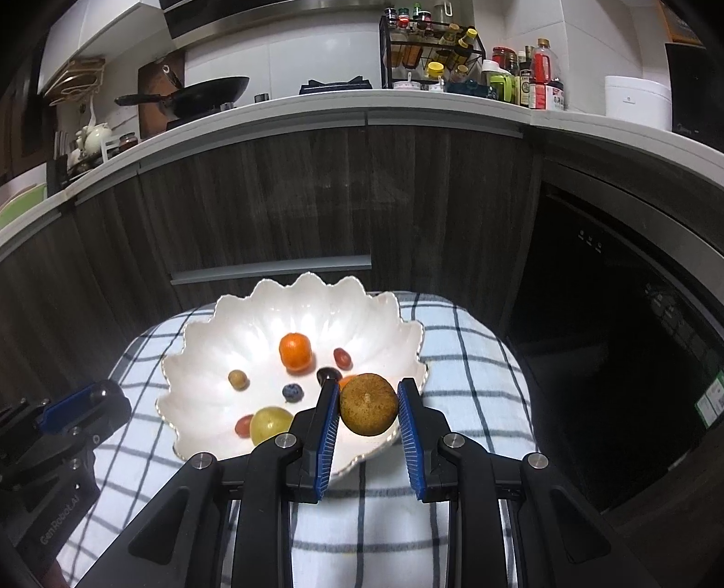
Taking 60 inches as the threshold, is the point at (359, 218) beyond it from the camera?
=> No
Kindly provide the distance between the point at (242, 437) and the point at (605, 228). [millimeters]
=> 609 millimeters
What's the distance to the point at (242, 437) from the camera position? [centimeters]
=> 24.4 centimeters
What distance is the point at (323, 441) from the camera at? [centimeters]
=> 7.9 centimeters
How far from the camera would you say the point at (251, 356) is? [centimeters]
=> 34.3 centimeters
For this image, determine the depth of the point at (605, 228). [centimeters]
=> 34.6 centimeters
